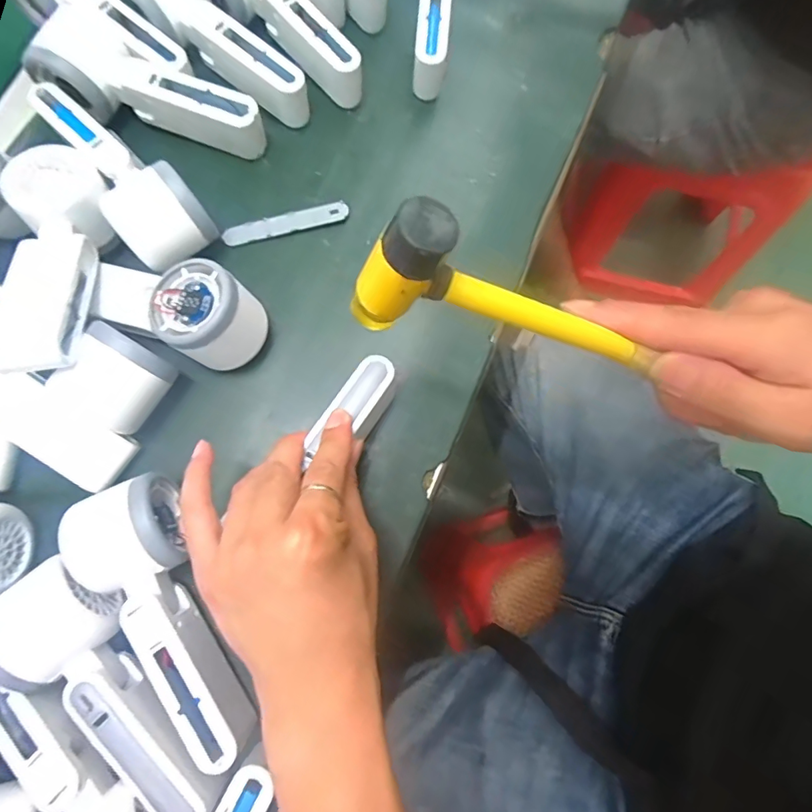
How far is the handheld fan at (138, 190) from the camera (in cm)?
35.8
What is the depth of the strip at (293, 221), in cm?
37.6
